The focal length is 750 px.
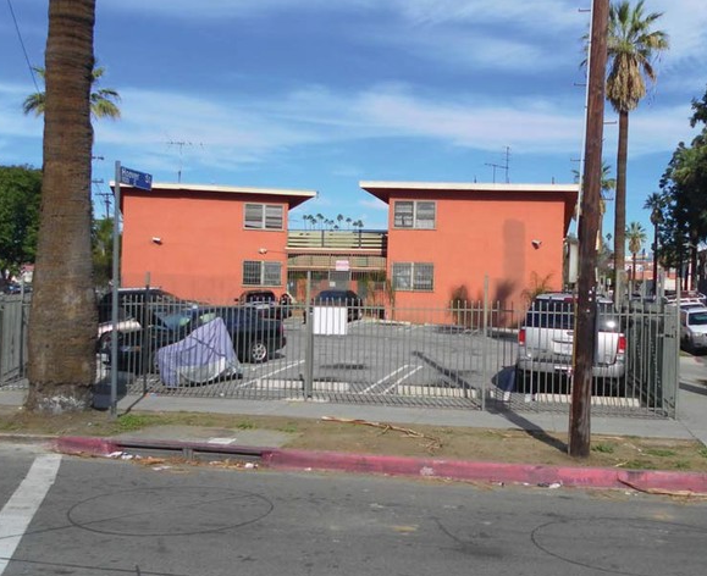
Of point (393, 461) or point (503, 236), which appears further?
point (503, 236)

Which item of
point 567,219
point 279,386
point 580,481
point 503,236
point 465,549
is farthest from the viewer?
point 567,219

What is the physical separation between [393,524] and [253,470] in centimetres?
265

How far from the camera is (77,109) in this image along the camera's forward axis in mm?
10305

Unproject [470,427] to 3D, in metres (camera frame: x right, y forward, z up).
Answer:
(1.63, 10.50, -1.94)

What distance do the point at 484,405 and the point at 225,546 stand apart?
22.6ft

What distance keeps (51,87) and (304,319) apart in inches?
224

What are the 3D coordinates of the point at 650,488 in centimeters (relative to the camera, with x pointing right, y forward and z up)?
(312, 797, -211)

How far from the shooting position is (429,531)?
620 centimetres

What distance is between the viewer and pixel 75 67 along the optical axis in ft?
33.9

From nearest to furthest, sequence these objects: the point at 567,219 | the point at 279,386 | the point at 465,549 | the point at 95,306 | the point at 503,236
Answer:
1. the point at 465,549
2. the point at 95,306
3. the point at 279,386
4. the point at 503,236
5. the point at 567,219

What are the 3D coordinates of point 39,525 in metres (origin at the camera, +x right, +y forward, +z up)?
(-2.56, 6.10, -1.93)

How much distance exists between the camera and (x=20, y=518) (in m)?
6.29

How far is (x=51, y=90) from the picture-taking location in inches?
403

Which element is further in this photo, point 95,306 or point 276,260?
point 276,260

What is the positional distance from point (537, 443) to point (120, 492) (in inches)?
200

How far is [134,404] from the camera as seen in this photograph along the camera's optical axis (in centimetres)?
1200

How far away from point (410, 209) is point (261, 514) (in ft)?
92.7

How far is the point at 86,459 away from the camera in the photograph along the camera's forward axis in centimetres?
899

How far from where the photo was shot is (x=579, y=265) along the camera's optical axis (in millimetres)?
8782

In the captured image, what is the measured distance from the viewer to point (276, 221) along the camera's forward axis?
37.0 m

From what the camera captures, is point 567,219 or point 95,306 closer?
point 95,306

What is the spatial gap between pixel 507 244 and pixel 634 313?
21466 millimetres
